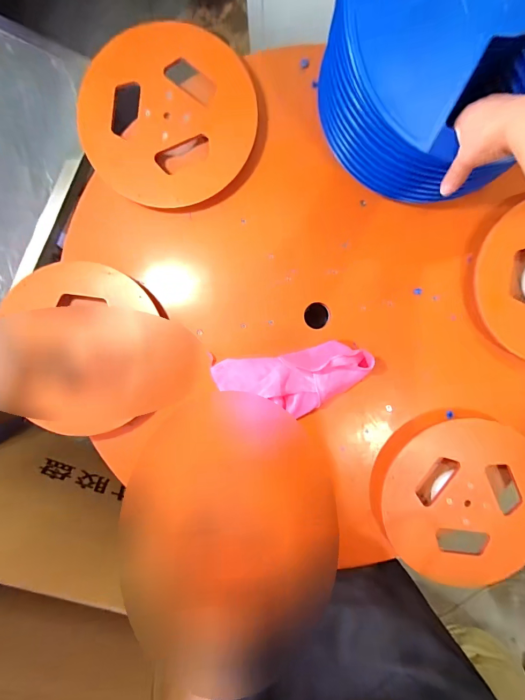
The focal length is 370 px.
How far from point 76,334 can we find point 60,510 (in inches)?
17.03

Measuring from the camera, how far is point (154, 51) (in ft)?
1.861

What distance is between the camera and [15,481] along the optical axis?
2.467 feet

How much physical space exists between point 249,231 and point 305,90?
239mm

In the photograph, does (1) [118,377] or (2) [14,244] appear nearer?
(1) [118,377]

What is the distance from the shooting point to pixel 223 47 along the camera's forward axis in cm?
57.2

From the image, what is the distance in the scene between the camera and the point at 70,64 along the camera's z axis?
0.655m

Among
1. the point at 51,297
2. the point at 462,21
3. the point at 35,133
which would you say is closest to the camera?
the point at 462,21

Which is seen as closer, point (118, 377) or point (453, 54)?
point (453, 54)

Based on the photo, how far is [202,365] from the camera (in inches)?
25.18

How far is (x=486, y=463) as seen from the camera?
0.606 meters

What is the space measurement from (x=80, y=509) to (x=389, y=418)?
68.4 centimetres

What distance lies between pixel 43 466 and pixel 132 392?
0.417 metres

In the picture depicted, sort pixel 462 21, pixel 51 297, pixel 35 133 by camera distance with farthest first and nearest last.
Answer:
1. pixel 35 133
2. pixel 51 297
3. pixel 462 21

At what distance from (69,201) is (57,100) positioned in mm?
172

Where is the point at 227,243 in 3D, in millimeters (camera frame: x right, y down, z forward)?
(-58, -175, 614)

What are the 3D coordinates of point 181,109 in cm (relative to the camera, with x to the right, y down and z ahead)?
(-12.5, -37.2, 57.7)

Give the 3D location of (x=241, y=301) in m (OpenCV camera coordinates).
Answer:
(-0.035, -0.081, 0.628)

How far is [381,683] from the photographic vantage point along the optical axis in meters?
0.481

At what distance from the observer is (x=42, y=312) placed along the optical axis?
590 millimetres

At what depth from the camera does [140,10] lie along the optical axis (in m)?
1.016

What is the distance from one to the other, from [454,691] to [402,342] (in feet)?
1.491
